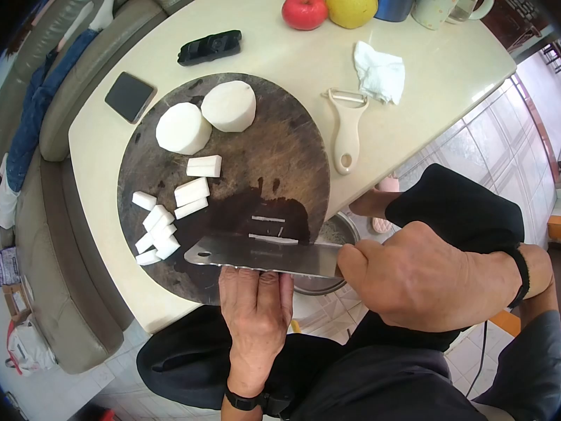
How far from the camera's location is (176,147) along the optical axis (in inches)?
8.48

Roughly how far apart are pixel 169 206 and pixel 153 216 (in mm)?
26

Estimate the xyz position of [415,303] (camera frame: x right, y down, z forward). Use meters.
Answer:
(0.084, 0.057, 0.106)

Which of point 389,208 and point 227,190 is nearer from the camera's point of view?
point 227,190

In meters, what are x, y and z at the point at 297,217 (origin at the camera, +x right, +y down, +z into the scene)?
(0.018, 0.007, 0.237)

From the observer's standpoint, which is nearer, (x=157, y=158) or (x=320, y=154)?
(x=320, y=154)

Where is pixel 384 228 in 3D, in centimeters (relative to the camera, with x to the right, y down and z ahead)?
(36.8, 6.0, 70.0)

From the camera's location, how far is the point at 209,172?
0.235 m

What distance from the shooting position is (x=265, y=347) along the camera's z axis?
0.197 metres

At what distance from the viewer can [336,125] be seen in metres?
0.273

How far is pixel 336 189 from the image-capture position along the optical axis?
26.9 centimetres

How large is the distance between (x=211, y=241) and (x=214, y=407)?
11.85 inches

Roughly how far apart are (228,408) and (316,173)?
356 mm

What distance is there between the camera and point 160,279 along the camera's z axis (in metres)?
0.260

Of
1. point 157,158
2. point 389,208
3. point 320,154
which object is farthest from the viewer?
point 389,208

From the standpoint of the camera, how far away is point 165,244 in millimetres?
246

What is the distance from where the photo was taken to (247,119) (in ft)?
0.720

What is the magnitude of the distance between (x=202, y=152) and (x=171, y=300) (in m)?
0.236

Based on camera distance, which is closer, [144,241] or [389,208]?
[144,241]

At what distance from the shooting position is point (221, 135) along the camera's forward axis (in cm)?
24.9

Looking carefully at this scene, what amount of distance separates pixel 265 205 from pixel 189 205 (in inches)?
3.53

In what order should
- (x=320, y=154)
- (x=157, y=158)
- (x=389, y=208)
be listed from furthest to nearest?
(x=389, y=208) > (x=157, y=158) > (x=320, y=154)

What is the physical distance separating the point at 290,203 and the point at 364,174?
4.29 inches
